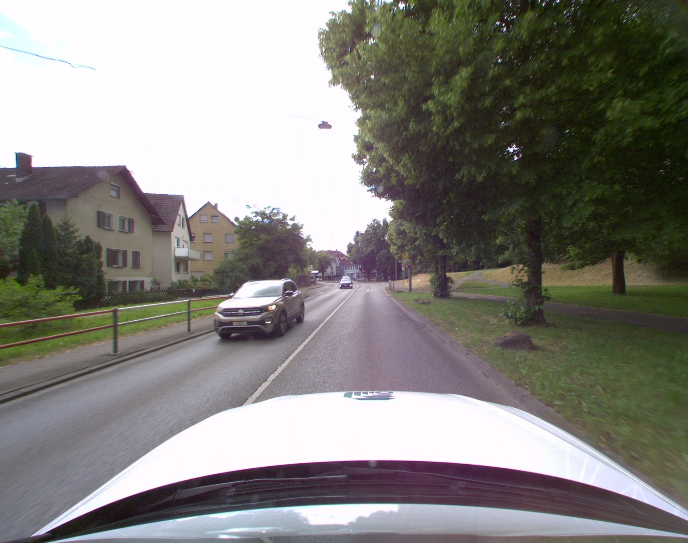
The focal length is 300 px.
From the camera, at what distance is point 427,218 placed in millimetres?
10304

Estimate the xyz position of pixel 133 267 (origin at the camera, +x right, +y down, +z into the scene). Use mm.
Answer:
(-16974, -276, 26041)

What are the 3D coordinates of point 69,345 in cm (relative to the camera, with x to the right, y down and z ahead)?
(-593, 160, 704)

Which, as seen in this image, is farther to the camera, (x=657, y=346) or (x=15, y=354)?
(x=15, y=354)

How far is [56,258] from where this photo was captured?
1754 cm

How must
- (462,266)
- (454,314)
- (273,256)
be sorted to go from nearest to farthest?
(454,314) → (273,256) → (462,266)

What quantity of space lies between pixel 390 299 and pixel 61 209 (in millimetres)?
21691

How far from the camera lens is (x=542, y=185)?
5729mm

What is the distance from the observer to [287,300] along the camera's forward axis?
911 cm

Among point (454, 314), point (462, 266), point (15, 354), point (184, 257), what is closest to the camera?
point (15, 354)

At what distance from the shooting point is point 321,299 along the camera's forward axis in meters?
22.5

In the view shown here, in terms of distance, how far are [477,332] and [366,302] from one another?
38.1 ft

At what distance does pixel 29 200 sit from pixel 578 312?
29846 millimetres

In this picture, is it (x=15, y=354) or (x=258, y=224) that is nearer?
(x=15, y=354)

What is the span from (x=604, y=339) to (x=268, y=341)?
735 cm

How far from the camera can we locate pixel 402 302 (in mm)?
16532

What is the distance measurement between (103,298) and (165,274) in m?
12.1

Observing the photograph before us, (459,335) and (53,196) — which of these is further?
(53,196)

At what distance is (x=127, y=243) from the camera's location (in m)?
25.4

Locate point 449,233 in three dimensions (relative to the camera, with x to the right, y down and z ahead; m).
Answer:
(4.30, -1.53, 12.02)

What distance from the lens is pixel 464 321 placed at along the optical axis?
8621mm

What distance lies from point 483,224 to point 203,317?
11.0 meters

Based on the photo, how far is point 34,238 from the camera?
16.9 meters
